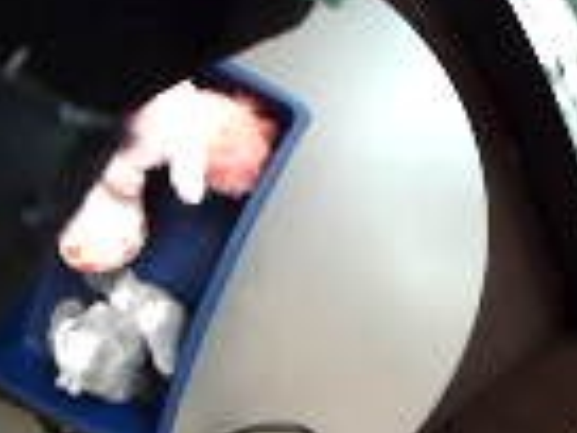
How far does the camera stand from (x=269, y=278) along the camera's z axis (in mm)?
401

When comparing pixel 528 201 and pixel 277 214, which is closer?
pixel 277 214

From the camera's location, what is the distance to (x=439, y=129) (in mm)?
475

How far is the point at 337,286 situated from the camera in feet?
1.351

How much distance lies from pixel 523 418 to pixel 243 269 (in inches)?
37.24

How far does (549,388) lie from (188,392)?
42.21 inches

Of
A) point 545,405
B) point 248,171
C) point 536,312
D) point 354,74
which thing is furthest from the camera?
point 536,312

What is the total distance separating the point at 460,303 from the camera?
436 mm

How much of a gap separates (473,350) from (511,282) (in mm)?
305

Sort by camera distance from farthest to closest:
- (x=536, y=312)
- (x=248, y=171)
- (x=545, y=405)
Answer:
(x=536, y=312) > (x=545, y=405) > (x=248, y=171)

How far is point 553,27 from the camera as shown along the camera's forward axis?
899 mm

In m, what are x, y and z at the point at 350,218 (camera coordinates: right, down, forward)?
(0.080, 0.002, 0.428)

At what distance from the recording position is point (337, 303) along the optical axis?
16.09 inches

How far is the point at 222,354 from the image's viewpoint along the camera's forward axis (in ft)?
1.242

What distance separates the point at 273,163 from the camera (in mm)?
323

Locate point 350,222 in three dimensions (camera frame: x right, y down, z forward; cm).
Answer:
(8.0, 0.7, 42.7)

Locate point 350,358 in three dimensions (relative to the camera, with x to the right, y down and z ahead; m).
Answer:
(0.075, 0.190, 0.400)

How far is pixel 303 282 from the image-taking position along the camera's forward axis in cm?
40.6

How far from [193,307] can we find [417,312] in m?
0.305

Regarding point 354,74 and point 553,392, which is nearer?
point 354,74

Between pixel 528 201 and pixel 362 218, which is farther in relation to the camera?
pixel 528 201

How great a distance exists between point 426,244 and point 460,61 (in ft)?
3.383

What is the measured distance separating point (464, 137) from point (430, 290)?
0.875 ft
